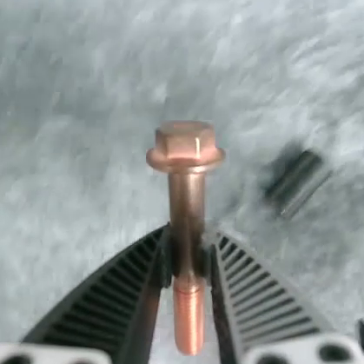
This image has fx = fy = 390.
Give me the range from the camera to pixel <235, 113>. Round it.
Close to 0.20 m.
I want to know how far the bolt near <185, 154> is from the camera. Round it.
Depth: 0.10 m.
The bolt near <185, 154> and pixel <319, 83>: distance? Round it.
~0.13 m
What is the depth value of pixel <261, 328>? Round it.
Its depth is about 0.08 m.
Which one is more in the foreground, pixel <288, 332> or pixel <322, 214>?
That would be pixel <288, 332>.
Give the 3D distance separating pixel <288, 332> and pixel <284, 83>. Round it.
roughly 0.15 m
